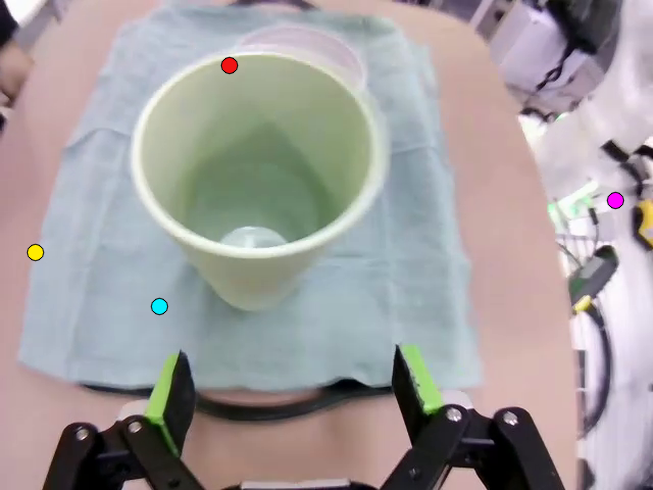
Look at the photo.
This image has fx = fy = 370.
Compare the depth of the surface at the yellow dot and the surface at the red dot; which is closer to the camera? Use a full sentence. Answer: Between the surface at the red dot and the surface at the yellow dot, the nearer to the camera turns out to be the surface at the red dot.
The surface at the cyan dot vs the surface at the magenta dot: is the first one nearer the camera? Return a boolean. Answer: true
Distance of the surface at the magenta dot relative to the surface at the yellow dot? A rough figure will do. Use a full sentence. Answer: From the surface at the yellow dot to the surface at the magenta dot it is 37 in.
